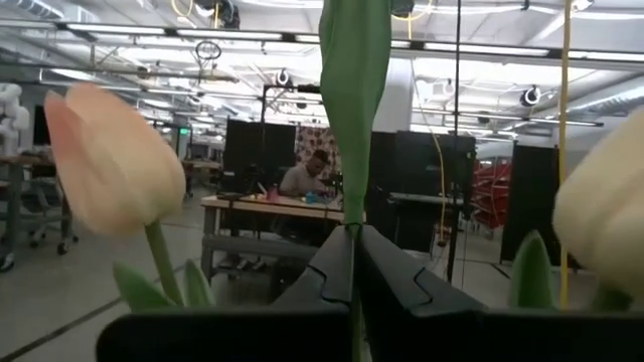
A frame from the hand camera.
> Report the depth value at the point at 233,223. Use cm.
about 269.9 centimeters
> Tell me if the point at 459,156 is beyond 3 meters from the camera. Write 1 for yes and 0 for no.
0
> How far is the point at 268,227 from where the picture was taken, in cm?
about 283.2 centimeters
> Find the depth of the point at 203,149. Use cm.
about 494.0 centimeters
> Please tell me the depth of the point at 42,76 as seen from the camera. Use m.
about 4.592 meters
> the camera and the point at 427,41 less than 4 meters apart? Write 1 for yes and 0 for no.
1
